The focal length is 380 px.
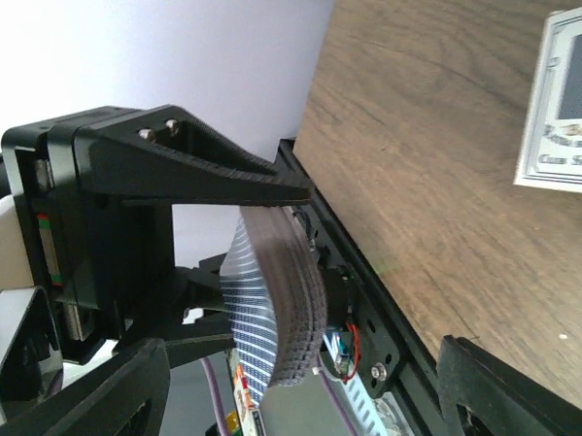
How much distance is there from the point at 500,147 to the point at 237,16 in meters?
0.385

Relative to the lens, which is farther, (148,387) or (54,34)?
(54,34)

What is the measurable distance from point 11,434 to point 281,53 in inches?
21.56

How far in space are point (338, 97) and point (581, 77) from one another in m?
0.284

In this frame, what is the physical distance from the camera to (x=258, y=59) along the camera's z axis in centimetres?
52.9

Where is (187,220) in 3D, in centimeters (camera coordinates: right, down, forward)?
(-18.3, 0.5, 66.9)

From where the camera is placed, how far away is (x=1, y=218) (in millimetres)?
128

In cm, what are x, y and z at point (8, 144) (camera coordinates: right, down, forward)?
(-9.1, -2.4, 12.3)

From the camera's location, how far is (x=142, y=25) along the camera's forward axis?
1.520 feet

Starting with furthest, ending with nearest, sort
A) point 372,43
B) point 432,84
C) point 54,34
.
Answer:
point 54,34 → point 372,43 → point 432,84

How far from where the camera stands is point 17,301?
4.18 inches

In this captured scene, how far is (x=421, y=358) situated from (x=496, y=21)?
250 millimetres

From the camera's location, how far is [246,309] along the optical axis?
14.0cm

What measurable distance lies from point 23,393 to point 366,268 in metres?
0.312

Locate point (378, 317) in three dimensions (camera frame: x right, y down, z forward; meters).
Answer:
(0.079, 0.090, 0.340)

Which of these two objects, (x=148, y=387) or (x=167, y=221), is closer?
(x=148, y=387)

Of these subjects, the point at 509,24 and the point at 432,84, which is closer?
the point at 509,24

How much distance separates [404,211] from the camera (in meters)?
0.327

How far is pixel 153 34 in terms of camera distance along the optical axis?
18.56 inches

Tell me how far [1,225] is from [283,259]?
0.317ft

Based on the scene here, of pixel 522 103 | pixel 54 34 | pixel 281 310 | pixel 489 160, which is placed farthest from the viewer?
pixel 54 34

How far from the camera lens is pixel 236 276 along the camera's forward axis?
144 millimetres

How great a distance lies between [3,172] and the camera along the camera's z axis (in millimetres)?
150
